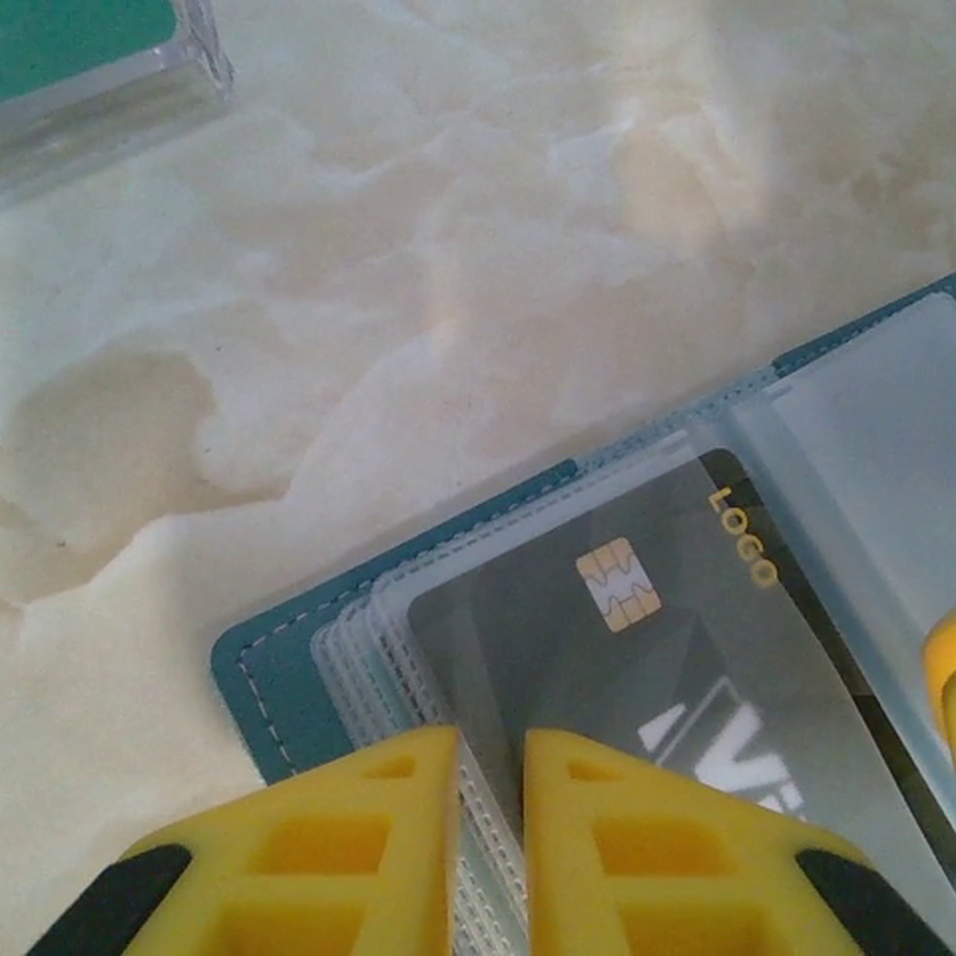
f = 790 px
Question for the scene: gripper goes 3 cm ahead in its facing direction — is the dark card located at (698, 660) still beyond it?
no

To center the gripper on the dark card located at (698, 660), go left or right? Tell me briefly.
To grasp the dark card located at (698, 660), the jaws have to slide right.

